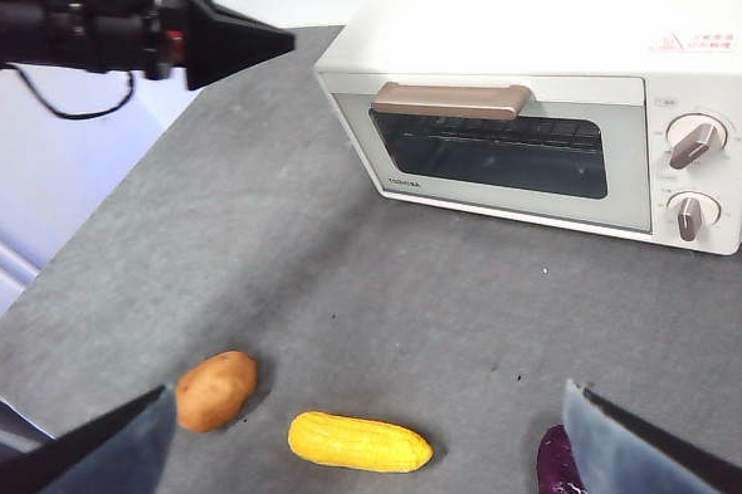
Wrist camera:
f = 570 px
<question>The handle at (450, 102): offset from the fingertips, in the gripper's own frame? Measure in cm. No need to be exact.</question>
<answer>You'd move 6 centimeters to the right, 5 centimeters up and 35 centimeters forward.</answer>
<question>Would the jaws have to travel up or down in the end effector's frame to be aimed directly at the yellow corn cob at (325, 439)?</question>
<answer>Move the gripper down.</answer>
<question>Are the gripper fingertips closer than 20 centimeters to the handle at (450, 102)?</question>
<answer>no</answer>
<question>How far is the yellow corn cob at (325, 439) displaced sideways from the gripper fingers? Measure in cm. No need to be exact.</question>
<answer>5 centimeters to the left.</answer>
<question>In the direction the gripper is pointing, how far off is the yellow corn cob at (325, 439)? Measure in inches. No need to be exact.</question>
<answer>Around 12 inches to go.</answer>
